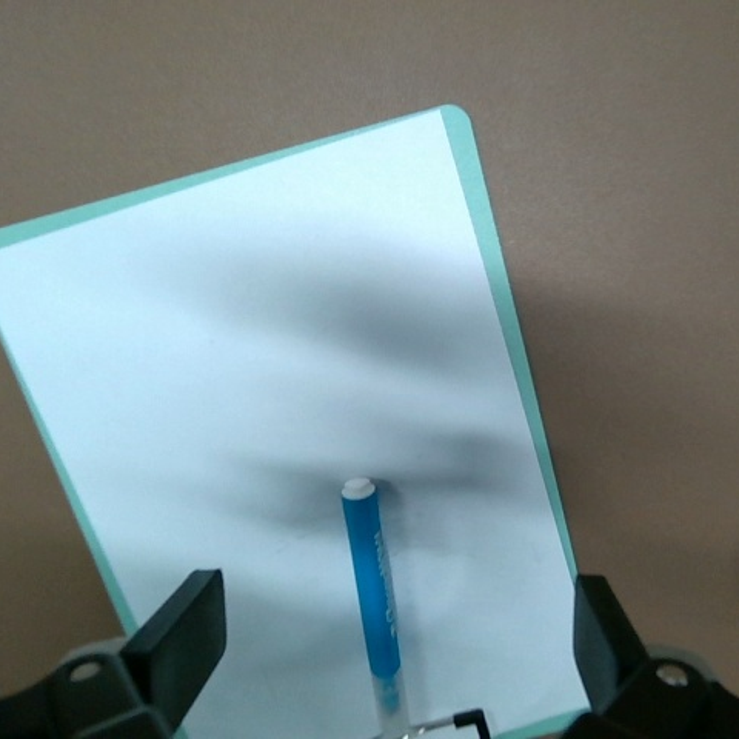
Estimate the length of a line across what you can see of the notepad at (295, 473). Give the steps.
Actual size ≈ 22.0 cm
Edges: (85, 532), (537, 407)
Size in the image = √((537 − 85)² + (532 − 407)²) = 469 px
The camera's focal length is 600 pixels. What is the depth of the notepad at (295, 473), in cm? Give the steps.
Depth = focal length × actual size ÷ size in the image = 600 × 22.0 ÷ 469 = 28.1 cm
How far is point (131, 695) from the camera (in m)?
0.102
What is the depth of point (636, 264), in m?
0.264
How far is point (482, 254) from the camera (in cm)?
26.0
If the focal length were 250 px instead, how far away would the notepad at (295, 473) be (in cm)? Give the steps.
Depth = focal length × actual size ÷ size in the image = 250 × 22.0 ÷ 469 = 11.7 cm
